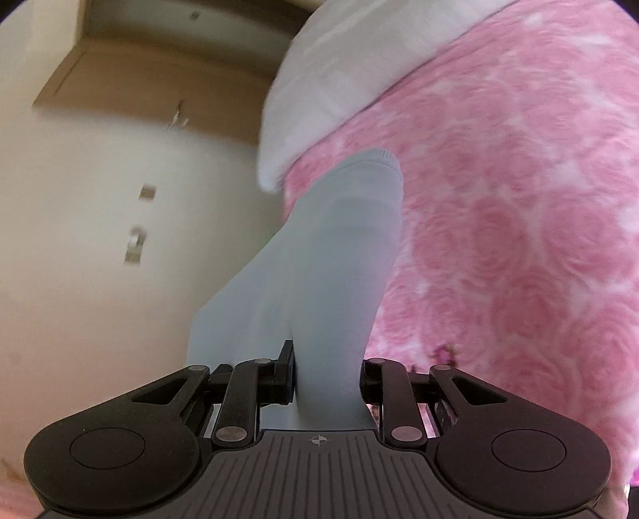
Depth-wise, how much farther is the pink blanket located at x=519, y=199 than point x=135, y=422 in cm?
The range offset of the pink blanket located at x=519, y=199 beyond point x=135, y=422 is 30.0 cm.
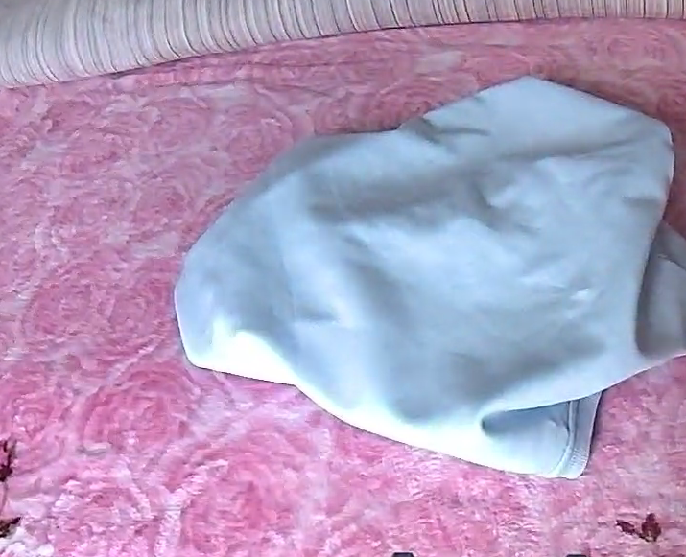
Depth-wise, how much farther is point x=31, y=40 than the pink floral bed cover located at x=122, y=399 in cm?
The range offset of point x=31, y=40 beyond the pink floral bed cover located at x=122, y=399 is 39.5 cm.
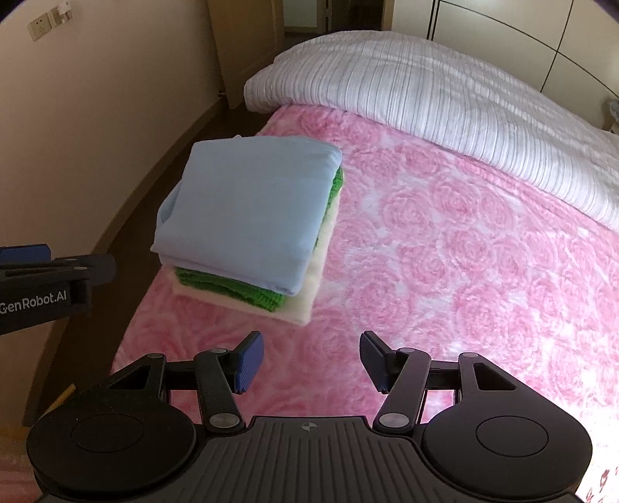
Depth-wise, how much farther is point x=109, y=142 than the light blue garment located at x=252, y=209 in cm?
The range offset of point x=109, y=142 beyond the light blue garment located at x=252, y=209 is 61.8 cm.
